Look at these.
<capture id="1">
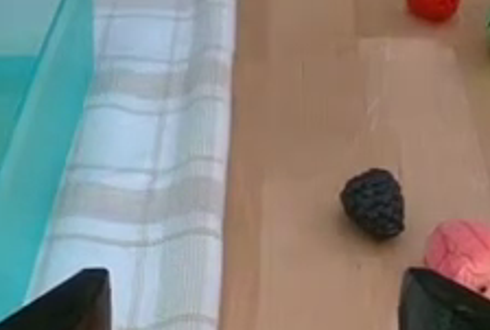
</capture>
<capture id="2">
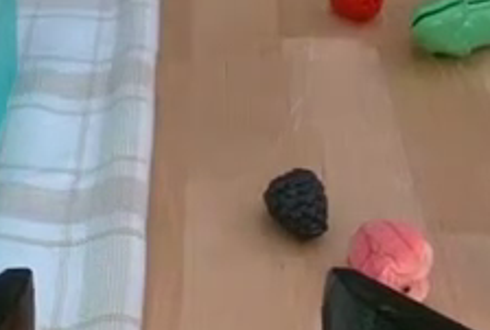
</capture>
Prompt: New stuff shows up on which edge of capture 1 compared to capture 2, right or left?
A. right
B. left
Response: B.

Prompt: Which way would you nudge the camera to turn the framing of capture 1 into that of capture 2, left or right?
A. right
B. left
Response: A.

